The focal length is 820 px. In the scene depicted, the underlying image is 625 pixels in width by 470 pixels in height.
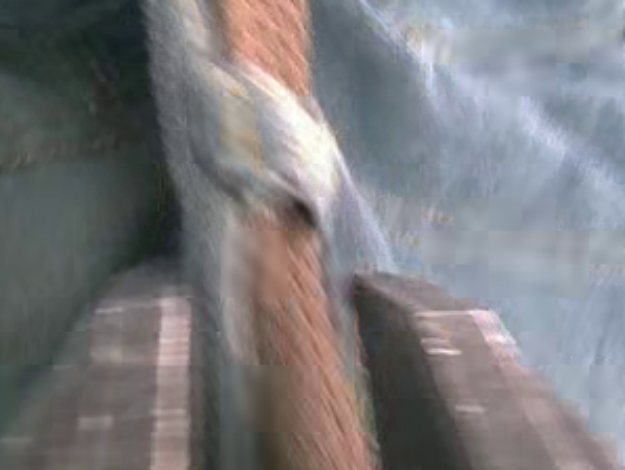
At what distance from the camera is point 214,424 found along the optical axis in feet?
0.264

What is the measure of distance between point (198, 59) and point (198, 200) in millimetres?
15

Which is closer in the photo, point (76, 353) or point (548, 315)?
point (76, 353)

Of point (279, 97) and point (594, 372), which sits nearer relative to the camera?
point (279, 97)

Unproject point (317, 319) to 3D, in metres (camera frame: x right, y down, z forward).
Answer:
(0.000, 0.008, 0.083)

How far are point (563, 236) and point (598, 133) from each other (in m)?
0.060

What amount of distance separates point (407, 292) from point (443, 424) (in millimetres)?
21

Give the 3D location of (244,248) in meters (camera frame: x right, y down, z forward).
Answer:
(-0.007, 0.001, 0.083)

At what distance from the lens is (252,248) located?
0.273ft

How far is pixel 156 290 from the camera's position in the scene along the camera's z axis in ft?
0.279

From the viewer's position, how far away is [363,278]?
0.093 metres

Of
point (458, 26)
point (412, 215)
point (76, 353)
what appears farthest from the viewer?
point (458, 26)

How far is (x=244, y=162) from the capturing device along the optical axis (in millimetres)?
85

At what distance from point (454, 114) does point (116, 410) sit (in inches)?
7.24

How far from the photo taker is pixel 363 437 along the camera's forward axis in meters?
0.083

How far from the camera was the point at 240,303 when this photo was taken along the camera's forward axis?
8.2cm

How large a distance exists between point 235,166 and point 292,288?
1.4 cm

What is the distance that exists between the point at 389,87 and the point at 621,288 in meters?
0.102

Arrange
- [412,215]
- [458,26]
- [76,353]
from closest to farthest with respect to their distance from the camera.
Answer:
1. [76,353]
2. [412,215]
3. [458,26]

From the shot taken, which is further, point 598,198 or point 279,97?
point 598,198

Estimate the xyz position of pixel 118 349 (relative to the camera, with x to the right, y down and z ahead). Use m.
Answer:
(-0.017, 0.010, 0.073)

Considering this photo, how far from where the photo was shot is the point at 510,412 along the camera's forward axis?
0.072 metres

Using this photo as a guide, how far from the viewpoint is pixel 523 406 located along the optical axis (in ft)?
0.238
